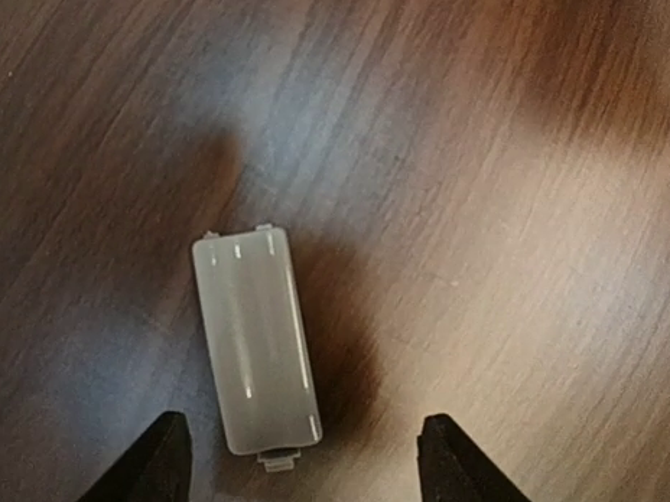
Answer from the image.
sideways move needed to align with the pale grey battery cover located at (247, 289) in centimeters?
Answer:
Left 1.4 centimeters.
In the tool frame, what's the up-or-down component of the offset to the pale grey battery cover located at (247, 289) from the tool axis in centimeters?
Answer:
Up 1.6 centimeters.
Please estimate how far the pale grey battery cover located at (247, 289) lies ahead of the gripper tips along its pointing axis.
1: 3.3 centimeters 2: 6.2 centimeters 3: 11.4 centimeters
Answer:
1
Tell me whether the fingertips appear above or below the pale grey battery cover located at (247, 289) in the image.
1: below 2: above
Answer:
1
